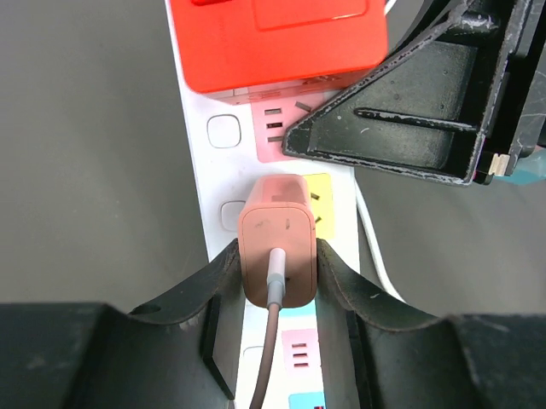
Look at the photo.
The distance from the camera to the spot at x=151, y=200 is 25.1 cm.
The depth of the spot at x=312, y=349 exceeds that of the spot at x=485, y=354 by 17.2 cm.
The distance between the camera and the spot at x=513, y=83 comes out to 13.4 cm.
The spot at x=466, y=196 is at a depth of 31.4 cm.
